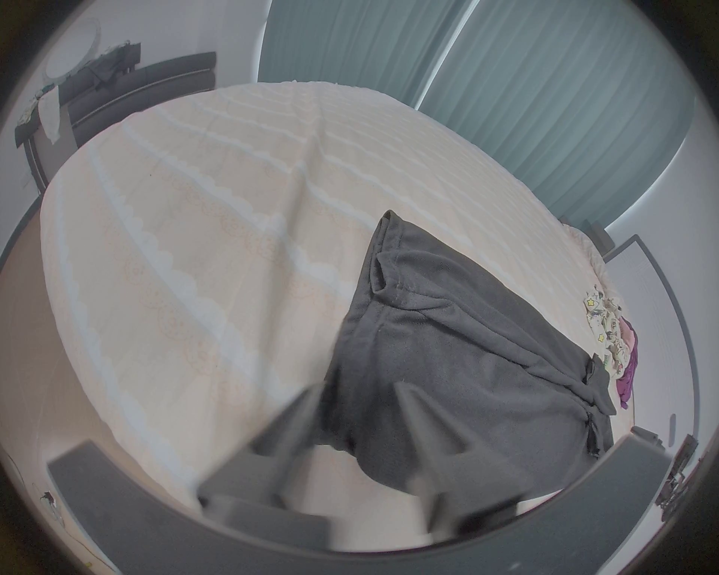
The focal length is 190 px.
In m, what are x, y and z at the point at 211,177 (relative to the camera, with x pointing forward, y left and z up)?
(0.147, 0.147, 0.109)

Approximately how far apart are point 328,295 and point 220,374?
0.08 m

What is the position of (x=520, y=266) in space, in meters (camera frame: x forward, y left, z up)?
(0.264, -0.269, 0.035)

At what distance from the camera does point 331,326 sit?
0.391 feet

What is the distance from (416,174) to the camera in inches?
11.28

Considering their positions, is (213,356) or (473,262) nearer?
(213,356)

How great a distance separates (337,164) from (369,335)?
0.702 ft

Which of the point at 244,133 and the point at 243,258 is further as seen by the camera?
the point at 244,133

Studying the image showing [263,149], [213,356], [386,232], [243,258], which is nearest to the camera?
[213,356]

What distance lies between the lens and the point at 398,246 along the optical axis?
168 millimetres

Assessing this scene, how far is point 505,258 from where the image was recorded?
0.26m

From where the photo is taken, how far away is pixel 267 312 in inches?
4.24

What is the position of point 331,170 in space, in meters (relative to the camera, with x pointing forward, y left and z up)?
(0.210, 0.034, 0.140)

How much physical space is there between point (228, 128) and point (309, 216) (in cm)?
24.1

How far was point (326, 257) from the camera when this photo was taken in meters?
0.14

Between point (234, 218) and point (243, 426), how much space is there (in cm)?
14.5

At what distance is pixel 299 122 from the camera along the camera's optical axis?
0.868ft

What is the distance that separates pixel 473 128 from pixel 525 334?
1577mm

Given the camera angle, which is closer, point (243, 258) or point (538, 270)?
point (243, 258)

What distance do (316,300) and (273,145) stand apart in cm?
22.8

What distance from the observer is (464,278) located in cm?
18.3

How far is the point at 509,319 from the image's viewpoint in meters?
0.18

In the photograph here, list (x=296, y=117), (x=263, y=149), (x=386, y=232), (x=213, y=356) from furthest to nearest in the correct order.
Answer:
(x=296, y=117)
(x=263, y=149)
(x=386, y=232)
(x=213, y=356)
